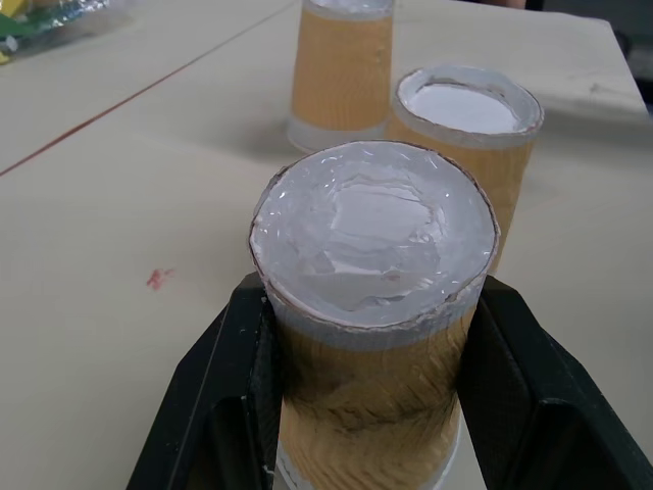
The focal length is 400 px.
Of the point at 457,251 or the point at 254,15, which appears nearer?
the point at 457,251

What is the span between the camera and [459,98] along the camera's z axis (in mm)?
149

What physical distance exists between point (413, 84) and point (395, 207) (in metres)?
0.089

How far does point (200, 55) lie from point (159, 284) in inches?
11.04

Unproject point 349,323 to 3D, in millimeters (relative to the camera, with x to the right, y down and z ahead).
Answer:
(4, 12, 63)

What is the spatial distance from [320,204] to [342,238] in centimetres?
1.0

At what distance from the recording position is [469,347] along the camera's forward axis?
77 millimetres

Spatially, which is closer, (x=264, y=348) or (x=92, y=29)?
(x=264, y=348)

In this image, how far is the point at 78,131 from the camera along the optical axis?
27.2cm

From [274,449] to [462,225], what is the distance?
2.13 inches

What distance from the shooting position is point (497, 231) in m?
0.075

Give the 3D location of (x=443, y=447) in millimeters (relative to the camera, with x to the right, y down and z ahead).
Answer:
(28, 47, 94)

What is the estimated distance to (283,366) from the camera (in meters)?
0.079

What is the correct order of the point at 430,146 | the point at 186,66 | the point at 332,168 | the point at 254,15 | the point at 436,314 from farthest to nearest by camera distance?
the point at 254,15 → the point at 186,66 → the point at 430,146 → the point at 332,168 → the point at 436,314

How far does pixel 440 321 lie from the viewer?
0.065 m

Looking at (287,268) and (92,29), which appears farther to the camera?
(92,29)

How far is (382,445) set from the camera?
0.078m

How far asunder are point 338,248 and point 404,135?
0.079 meters

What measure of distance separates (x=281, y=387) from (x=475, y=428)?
3.8cm

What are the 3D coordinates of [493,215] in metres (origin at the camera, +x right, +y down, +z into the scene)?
(0.032, -0.006, 0.077)

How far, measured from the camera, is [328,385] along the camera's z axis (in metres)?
0.071

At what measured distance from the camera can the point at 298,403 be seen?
8.0cm

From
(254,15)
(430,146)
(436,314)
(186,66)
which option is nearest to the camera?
(436,314)
